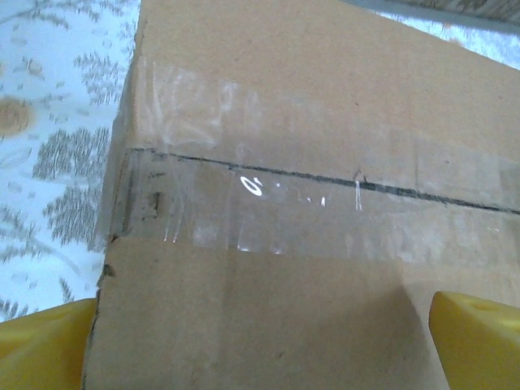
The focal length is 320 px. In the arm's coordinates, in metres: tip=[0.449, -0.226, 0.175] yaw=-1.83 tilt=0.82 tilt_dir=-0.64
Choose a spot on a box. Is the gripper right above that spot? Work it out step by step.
Box: pixel (309, 106)
Going straight down, the gripper lands at: (268, 311)
Gap right in the picture ≈ 0.010 m
Gap up in the picture ≈ 0.063 m
Picture right, in the arm's axes = (cos(yaw), sin(yaw)) = (cos(-1.83), sin(-1.83)) = (-0.256, -0.967)
Picture up, in the arm's axes = (-sin(yaw), cos(yaw)) = (0.967, -0.256)
Move = gap right × picture right + gap up × picture up = 0.010 × (-0.256, -0.967) + 0.063 × (0.967, -0.256) = (0.058, -0.026) m
New position = tip + move = (0.449, -0.226) + (0.058, -0.026) = (0.507, -0.252) m
Distance to move = √(0.058² + (-0.026)²) = 0.064 m
Lined up (within 0.02 m)? 0.064 ≥ 0.02, so no
